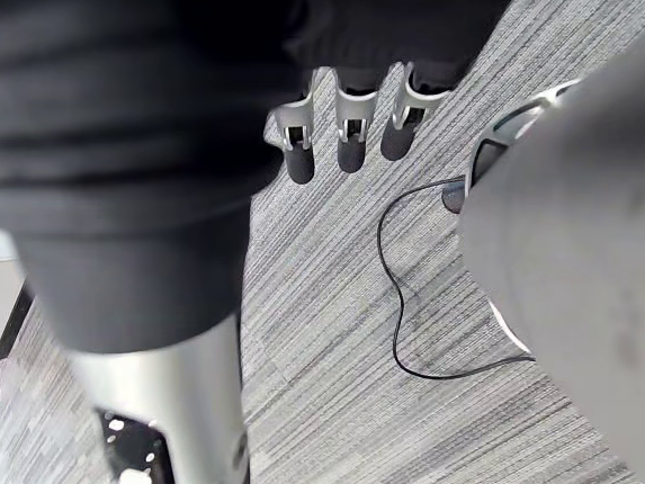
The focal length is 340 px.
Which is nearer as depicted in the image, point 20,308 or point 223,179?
point 223,179

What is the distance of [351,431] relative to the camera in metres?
0.657

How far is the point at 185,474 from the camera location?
0.079 m

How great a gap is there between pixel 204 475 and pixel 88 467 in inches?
52.98

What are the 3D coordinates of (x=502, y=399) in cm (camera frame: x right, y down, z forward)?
(28.2, 24.7, 54.2)

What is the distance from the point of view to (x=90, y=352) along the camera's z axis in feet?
0.231

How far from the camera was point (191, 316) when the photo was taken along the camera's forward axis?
2.87 inches

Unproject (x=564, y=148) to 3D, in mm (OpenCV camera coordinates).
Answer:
(91, -35, 132)

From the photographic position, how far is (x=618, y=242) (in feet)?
0.326

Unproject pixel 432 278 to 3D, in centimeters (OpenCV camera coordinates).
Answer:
(18.2, 6.1, 57.1)

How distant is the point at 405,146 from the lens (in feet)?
0.657

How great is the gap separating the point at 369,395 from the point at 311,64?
0.660 metres

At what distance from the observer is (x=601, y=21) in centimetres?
45.0

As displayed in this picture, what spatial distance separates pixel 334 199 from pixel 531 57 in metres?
0.353

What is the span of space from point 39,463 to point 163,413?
1.666 m

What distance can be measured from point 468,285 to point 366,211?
206mm

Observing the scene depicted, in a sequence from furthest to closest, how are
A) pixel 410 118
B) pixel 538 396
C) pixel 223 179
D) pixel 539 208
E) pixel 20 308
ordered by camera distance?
pixel 20 308
pixel 538 396
pixel 410 118
pixel 539 208
pixel 223 179

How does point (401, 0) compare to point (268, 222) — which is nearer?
point (401, 0)

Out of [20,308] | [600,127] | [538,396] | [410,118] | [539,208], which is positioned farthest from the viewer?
[20,308]

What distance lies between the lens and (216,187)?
0.060 meters

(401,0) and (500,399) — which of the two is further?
(500,399)

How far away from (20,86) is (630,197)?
13.9cm

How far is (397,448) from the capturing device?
0.620 meters
